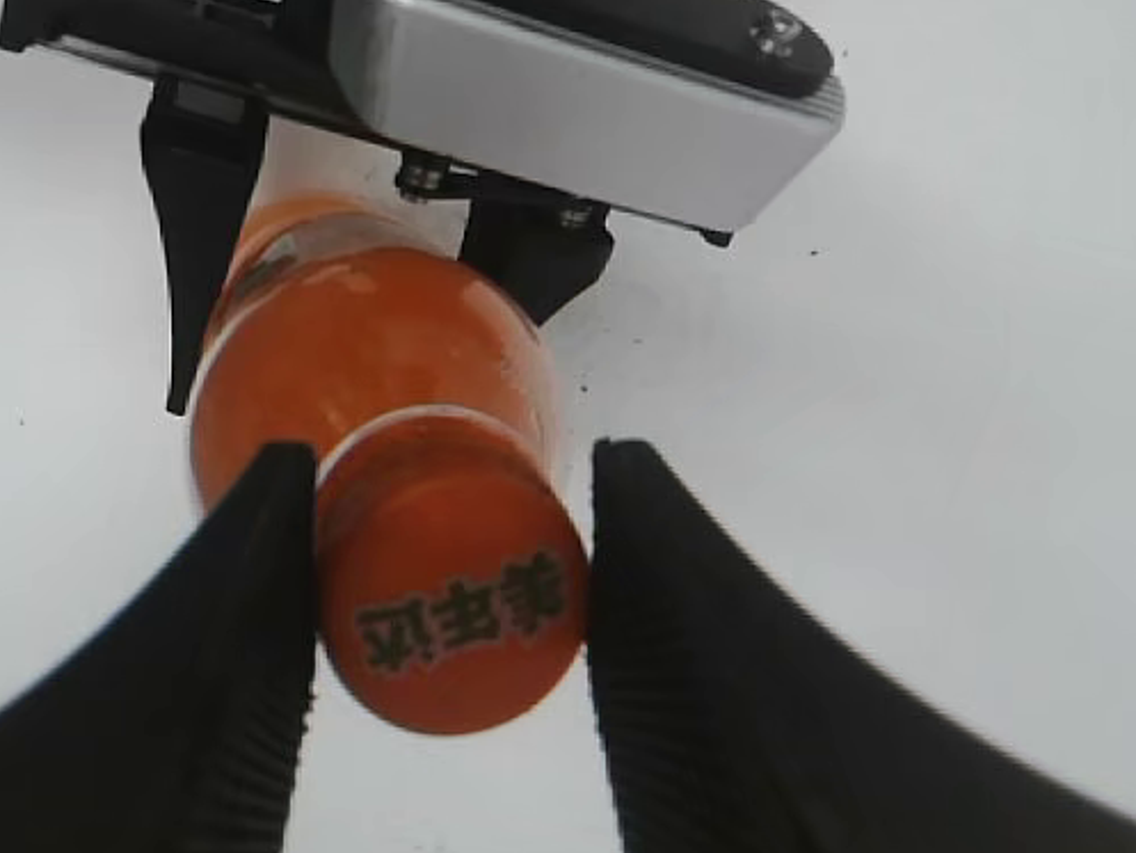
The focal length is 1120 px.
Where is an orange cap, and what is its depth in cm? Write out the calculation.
Position in the image: (451, 556)
Edge pixels: (452, 417), (452, 732)
Size in pixels = 732 - 417 = 315 px
True size: about 3.4 cm
Distance = focal length * true size / size in pixels = 1120 * 3.4 / 315 = 12.1 cm
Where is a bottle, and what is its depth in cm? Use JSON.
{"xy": [364, 346], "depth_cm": 17.1}
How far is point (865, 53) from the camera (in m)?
0.389
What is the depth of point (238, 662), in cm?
8.2
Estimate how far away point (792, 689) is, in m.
0.074
